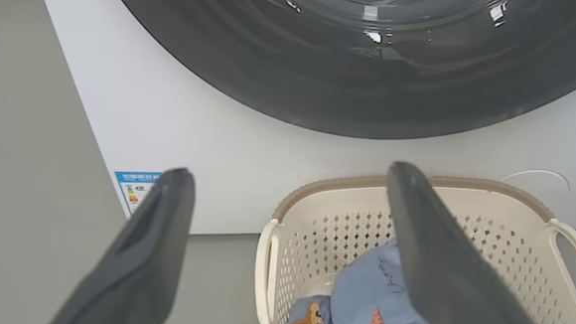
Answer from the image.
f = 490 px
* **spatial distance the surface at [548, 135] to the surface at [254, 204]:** 12.7 inches
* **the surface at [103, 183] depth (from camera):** 27.6 inches
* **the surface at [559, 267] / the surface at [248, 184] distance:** 12.4 inches
